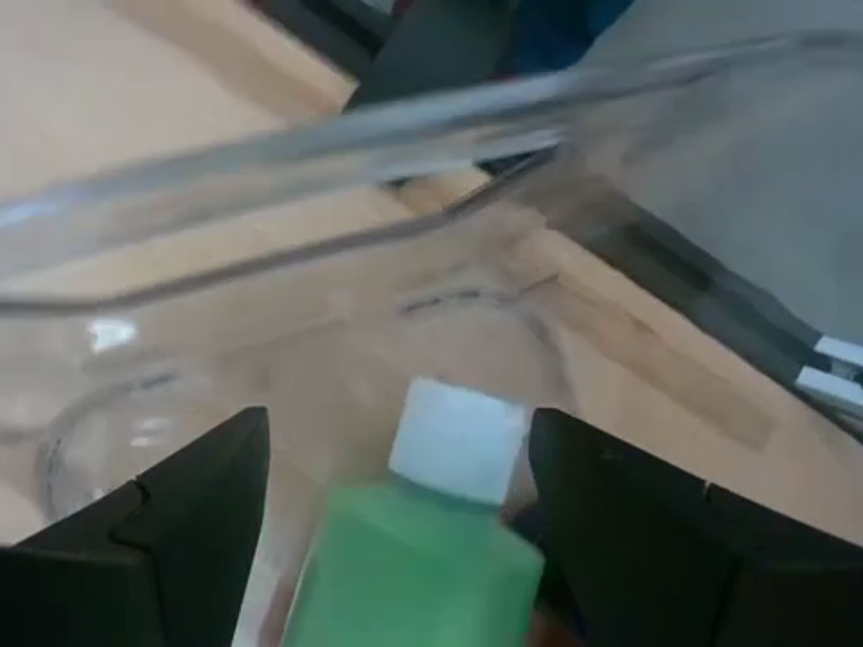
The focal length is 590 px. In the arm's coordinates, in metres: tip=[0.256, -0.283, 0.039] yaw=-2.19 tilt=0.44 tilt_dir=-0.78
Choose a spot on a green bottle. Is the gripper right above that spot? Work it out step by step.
Green bottle: pixel (414, 558)
Spot straight below the gripper: (396, 421)
Error right in the picture ≈ 0.002 m
Error up in the picture ≈ -0.025 m
Picture right, in the arm's axes = (cos(yaw), sin(yaw)) = (cos(-2.19), sin(-2.19)) = (-0.580, -0.814)
Picture up, in the arm's axes = (-sin(yaw), cos(yaw)) = (0.814, -0.580)
Move = error right × picture right + error up × picture up = 0.002 × (-0.580, -0.814) + (-0.025) × (0.814, -0.580) = (-0.022, 0.013) m
Goal = tip + move = (0.256, -0.283) + (-0.022, 0.013) = (0.234, -0.270) m
Distance to move = √((-0.022)² + 0.013²) = 0.026 m
Lined up (within 0.02 m)? 0.026 ≥ 0.02, so no
